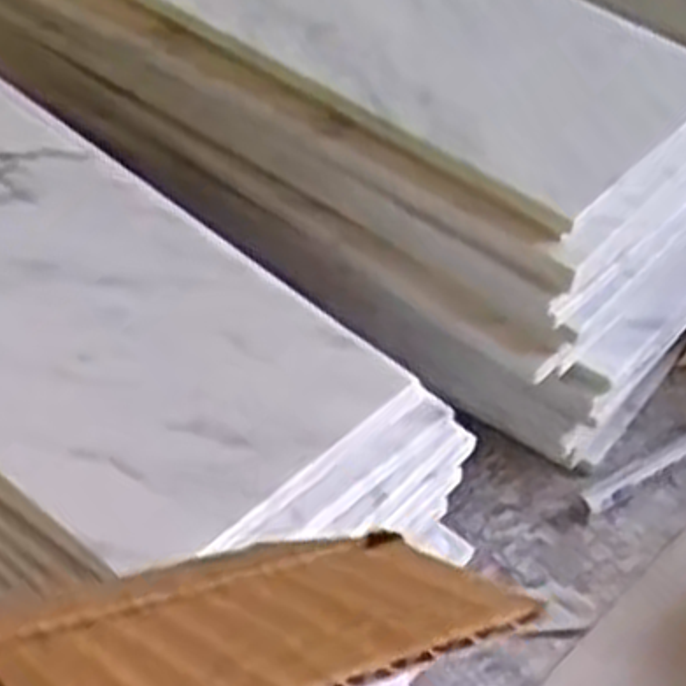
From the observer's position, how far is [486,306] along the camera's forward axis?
68.1 centimetres

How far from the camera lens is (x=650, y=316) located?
71.2cm

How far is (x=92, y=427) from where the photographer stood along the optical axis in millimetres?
564

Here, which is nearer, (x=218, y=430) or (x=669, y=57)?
(x=218, y=430)

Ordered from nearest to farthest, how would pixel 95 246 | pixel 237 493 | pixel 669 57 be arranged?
pixel 237 493, pixel 95 246, pixel 669 57

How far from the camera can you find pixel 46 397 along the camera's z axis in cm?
57.3

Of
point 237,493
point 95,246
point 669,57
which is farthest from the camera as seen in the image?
point 669,57

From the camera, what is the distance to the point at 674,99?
2.225 ft

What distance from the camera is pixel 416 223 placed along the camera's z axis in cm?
68.6

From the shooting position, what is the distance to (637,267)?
68.8 centimetres

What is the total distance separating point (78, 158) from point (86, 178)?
1.8 cm

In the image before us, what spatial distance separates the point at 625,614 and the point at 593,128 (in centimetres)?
23.6

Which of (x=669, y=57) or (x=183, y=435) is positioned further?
(x=669, y=57)

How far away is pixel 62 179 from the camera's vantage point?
0.662 m

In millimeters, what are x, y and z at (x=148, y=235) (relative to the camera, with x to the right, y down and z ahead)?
(-89, -48, 637)

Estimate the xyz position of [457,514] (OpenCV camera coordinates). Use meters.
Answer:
(0.061, 0.093, 0.747)

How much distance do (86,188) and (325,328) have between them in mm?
141

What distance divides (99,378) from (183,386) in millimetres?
36

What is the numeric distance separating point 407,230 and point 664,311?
14.1 centimetres

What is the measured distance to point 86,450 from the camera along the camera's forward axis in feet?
1.825

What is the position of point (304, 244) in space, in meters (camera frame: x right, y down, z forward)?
(-0.021, -0.053, 0.765)

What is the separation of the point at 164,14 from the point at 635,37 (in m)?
0.243

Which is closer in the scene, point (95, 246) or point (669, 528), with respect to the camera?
point (95, 246)
